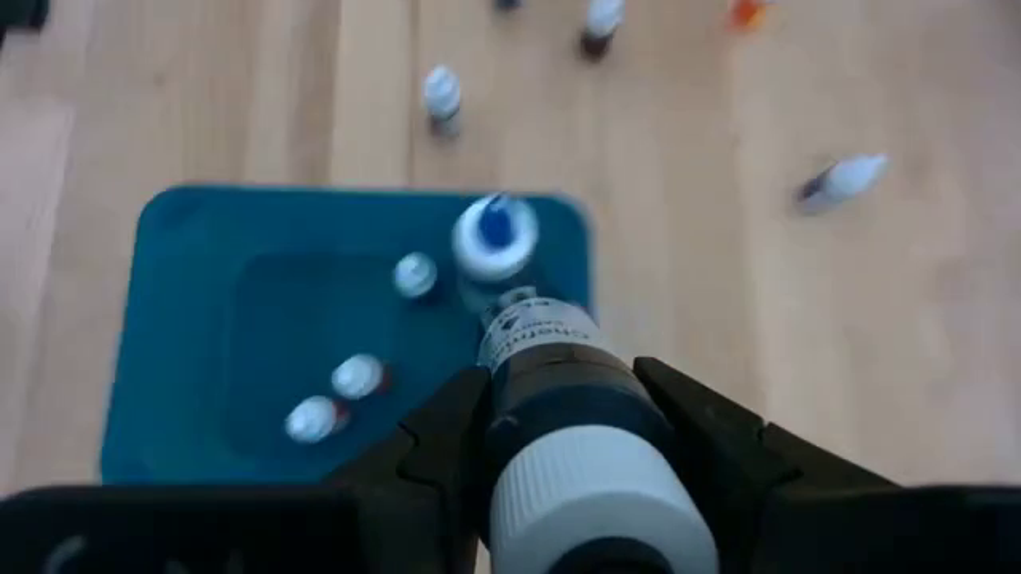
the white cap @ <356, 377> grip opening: 0.023 m
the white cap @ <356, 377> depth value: 0.225 m
